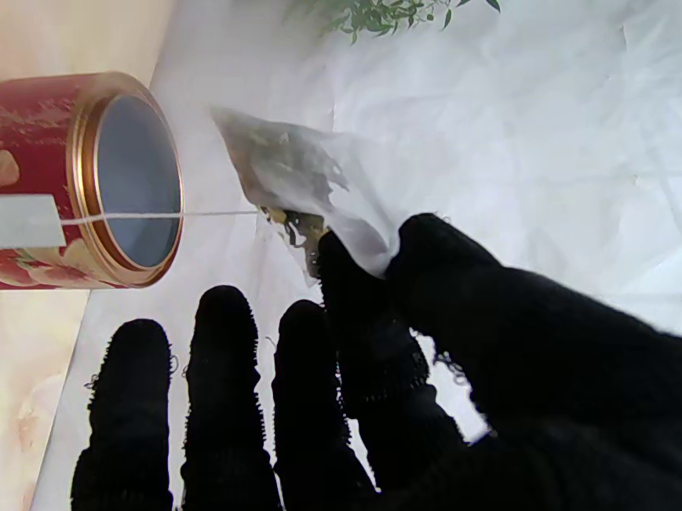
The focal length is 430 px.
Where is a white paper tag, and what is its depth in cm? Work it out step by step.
Location: (18, 220)
Endpoints: (18, 194), (19, 248)
Span in pixels = √((19 − 18)² + (248 − 194)²) = 54 px
Actual span ≈ 2.2 cm
Distance = focal length × actual span / span in pixels = 430 × 2.2 / 54 = 17.5 cm
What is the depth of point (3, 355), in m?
0.346
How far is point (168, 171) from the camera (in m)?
0.241
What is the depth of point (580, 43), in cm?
51.9
